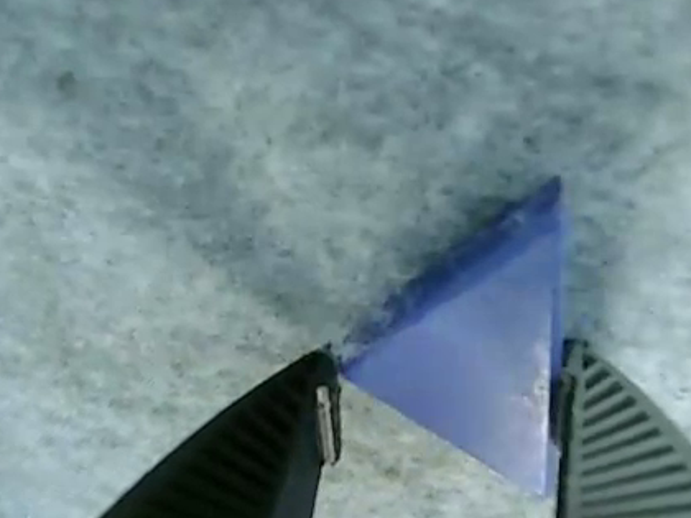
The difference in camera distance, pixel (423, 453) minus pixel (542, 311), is three centimetres.
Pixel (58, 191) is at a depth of eleven centimetres.
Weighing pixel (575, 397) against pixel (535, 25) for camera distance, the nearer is pixel (535, 25).
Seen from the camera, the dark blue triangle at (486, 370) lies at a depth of eleven centimetres.
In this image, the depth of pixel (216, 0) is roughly eight centimetres.
